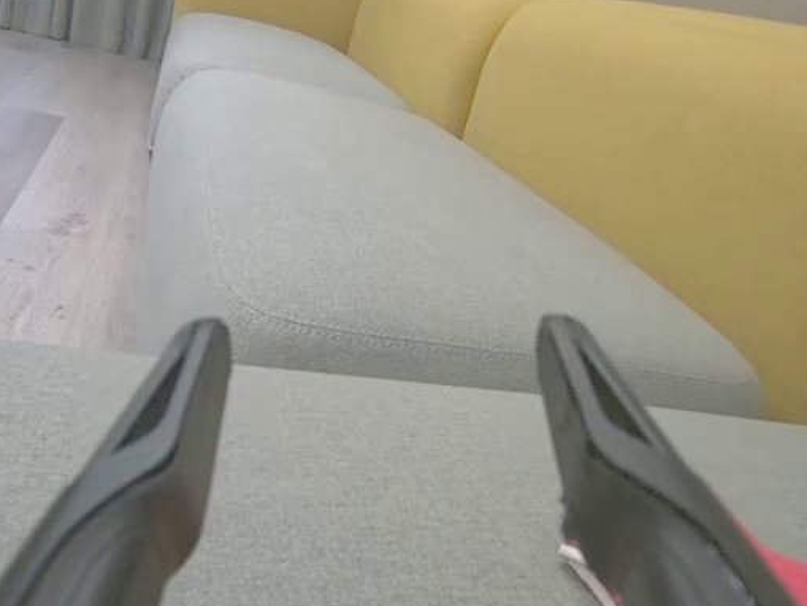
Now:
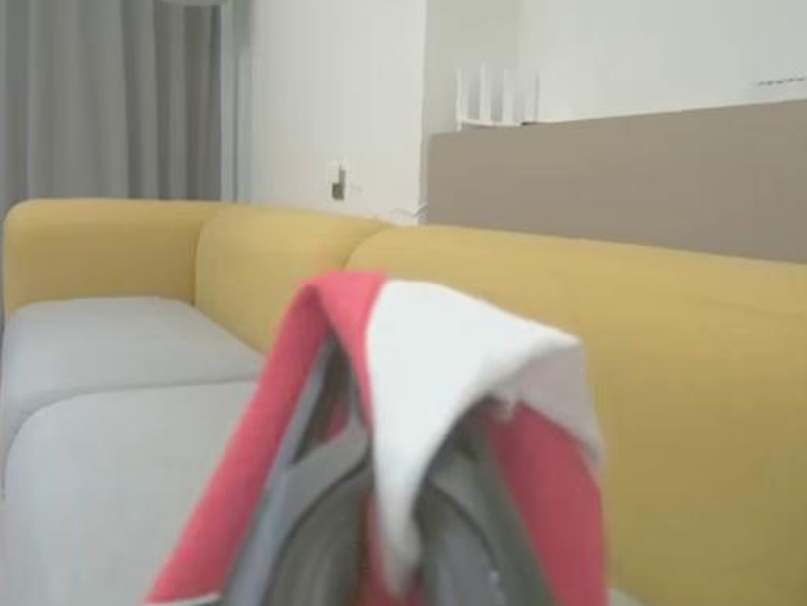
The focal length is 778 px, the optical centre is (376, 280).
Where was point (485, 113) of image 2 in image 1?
out of view
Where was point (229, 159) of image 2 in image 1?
out of view
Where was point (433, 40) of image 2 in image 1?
out of view
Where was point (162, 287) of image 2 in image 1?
[320, 31]
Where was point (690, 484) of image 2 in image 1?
[784, 219]
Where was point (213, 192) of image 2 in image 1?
out of view
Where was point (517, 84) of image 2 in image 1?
out of view
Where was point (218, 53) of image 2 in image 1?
out of view
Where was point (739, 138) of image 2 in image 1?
out of view
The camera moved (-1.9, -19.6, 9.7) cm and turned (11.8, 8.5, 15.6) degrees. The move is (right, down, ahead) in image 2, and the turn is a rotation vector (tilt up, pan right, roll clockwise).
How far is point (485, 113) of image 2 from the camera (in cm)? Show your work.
Match in image 1: out of view, so can't triangulate
Depth by eye ≈ 192.5 cm
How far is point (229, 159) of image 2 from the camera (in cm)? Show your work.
Match in image 1: out of view, so can't triangulate
Depth by eye ≈ 339.7 cm
